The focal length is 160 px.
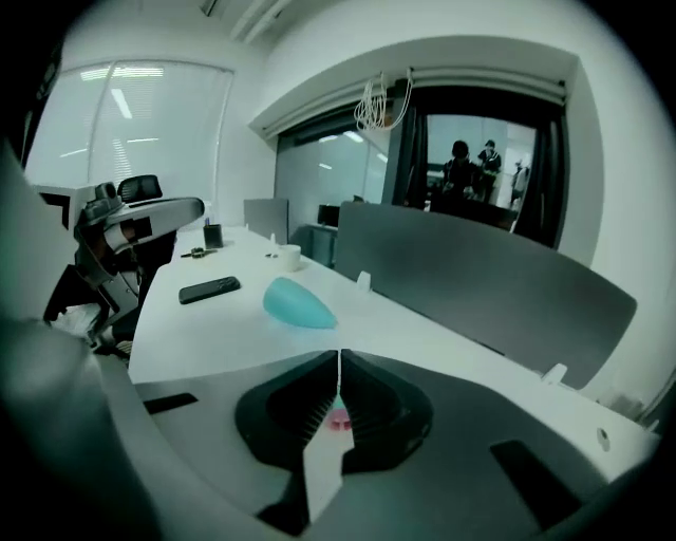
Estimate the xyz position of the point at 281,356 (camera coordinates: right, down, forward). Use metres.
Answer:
(-0.096, 0.139, 0.239)

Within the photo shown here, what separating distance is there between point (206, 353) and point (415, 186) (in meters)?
1.09

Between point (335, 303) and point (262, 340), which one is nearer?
point (262, 340)

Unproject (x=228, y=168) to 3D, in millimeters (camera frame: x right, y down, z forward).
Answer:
(-1034, -976, 1164)

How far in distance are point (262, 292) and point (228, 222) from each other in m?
1.41

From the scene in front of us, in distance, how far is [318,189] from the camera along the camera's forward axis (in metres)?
1.73

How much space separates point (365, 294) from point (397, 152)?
0.69m

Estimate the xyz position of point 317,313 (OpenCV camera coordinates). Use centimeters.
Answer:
(-4.1, 7.6, 29.4)

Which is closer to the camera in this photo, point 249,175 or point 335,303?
point 335,303

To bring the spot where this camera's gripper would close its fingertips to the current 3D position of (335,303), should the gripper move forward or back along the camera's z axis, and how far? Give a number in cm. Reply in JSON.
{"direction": "forward", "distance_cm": 29.3}

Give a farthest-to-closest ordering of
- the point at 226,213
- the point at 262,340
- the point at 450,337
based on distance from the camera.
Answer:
the point at 226,213 → the point at 450,337 → the point at 262,340

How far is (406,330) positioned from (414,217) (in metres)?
0.25

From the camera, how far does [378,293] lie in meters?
0.47

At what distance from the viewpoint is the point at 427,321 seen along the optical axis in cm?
35.8

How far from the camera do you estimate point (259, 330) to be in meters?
0.28

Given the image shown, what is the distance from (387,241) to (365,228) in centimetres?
7.2

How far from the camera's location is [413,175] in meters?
0.76

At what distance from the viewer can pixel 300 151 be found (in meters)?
1.47

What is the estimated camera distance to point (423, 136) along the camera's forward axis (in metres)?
0.69

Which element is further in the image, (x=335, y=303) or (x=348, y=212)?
(x=348, y=212)

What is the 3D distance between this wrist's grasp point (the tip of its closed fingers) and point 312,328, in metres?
0.22

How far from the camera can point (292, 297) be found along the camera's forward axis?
28.7 centimetres

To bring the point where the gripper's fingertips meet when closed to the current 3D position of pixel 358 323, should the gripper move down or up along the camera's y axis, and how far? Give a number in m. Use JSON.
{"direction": "down", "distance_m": 0.059}

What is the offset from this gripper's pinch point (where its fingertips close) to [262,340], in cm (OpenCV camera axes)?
(-13.3, 7.1, 15.6)

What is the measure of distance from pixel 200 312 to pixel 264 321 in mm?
163

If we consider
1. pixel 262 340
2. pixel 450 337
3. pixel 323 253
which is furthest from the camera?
pixel 323 253

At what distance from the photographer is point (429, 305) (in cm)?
35.2
